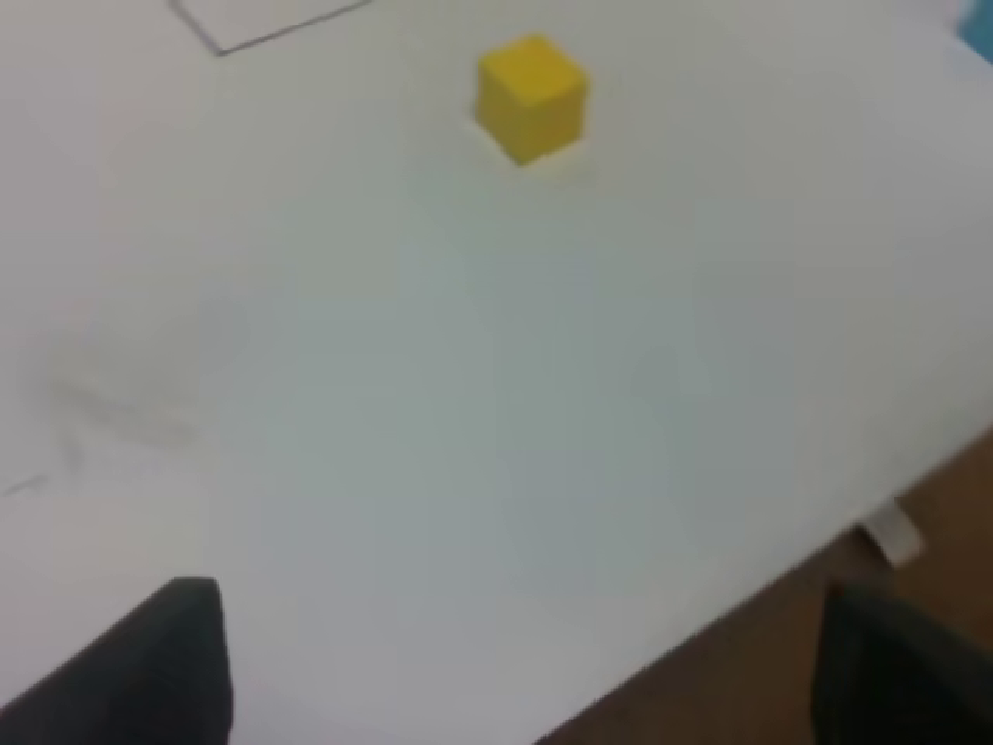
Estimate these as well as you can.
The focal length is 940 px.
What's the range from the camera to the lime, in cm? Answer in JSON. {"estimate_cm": null}
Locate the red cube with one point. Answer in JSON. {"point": null}
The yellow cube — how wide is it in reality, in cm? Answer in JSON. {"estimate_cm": 5.6}
